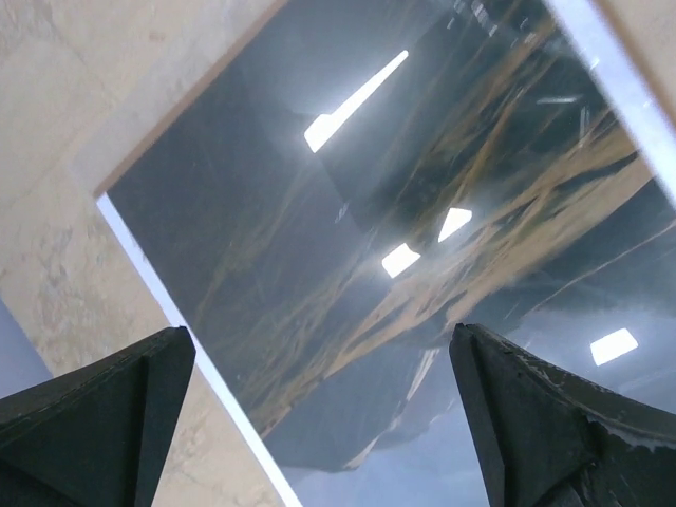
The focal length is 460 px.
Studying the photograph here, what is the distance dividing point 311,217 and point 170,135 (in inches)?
4.23

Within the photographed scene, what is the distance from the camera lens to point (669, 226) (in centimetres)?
19.1

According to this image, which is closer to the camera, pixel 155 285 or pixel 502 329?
pixel 502 329

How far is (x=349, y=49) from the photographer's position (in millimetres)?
228

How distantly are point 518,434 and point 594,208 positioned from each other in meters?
0.138

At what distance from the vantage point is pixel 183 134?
0.923 feet

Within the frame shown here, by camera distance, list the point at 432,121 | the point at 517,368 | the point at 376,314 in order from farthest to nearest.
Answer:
the point at 376,314 → the point at 432,121 → the point at 517,368

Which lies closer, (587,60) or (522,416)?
(522,416)

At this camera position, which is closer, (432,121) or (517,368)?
(517,368)

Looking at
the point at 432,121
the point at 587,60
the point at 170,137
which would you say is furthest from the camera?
the point at 170,137

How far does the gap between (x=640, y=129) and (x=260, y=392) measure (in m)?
0.259

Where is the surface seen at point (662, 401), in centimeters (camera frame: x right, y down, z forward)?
(15.3, 7.0, 20.7)

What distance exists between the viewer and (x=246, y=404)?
31.2 cm

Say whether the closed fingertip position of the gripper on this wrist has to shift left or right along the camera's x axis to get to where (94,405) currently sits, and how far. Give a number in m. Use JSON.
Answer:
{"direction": "left", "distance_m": 0.045}

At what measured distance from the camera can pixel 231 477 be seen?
33.6cm

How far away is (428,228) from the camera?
0.765ft

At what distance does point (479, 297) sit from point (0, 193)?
0.377m

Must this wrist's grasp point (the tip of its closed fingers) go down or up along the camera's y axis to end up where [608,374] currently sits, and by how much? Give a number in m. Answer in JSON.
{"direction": "down", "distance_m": 0.032}

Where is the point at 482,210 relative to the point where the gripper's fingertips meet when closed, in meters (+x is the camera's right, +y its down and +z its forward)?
(0.075, -0.047, 0.072)

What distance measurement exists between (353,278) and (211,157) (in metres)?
0.113

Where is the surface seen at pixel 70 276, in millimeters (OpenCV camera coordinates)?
(-209, 18, 356)

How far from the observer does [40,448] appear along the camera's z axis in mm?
77

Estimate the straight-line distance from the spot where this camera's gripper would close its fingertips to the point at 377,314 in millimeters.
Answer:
111

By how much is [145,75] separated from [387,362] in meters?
0.230

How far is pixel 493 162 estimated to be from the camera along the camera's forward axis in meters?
0.213

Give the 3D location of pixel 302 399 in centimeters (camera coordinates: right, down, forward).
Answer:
(-2.3, 9.4, 29.1)

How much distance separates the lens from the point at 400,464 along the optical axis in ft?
0.895
